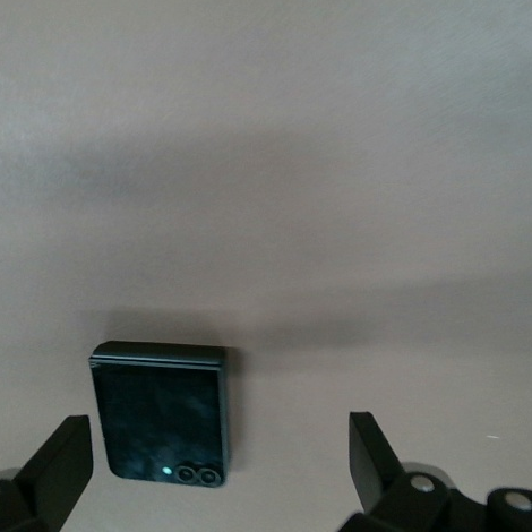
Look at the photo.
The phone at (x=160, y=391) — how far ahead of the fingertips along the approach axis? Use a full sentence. In the gripper's forward direction, the gap from the tips to the phone at (x=160, y=391) measures 6.2 cm.
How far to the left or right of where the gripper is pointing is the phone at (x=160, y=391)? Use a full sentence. The arm's lateral step to align the jaws with the phone at (x=160, y=391) is 3.5 cm left.
